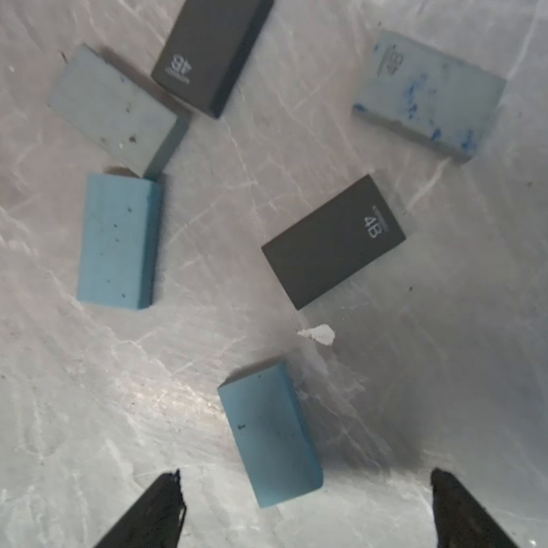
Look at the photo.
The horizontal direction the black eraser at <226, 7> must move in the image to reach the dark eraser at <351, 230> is right.
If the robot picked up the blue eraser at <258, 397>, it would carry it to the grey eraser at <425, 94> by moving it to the right in the frame.
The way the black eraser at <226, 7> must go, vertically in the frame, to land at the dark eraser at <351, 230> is down.
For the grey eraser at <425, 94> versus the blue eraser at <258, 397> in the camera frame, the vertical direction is up.
